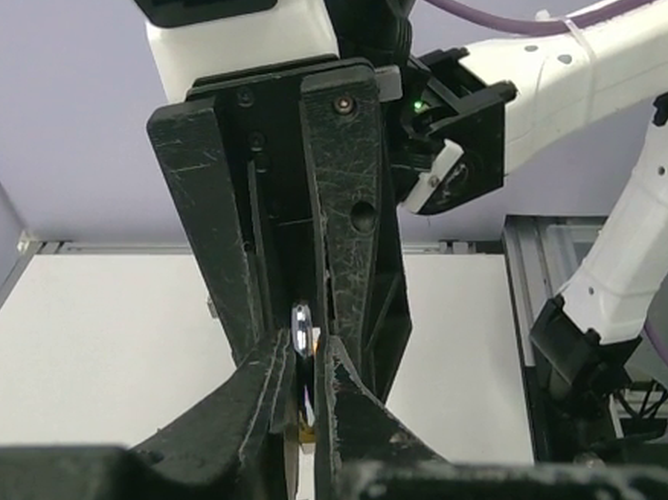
[request] am i right that the point at column 462, row 26 is further from camera than the point at column 229, row 192
[reply] yes
[request] am i right that the point at column 95, row 368 is further from camera than the point at column 255, row 273
[reply] yes
[request] am i right that the point at column 165, row 159 is further from camera than the point at column 464, row 340
[reply] no
[request] Give me the range from the camera to the point at column 32, row 368. Tell me briefly.
[reply] Maybe 73.1 centimeters.
[request] Estimate how far the point at column 255, row 273 lies from the point at column 32, row 368 in the physical scene. Tell me briefly.
[reply] ~67.1 centimeters
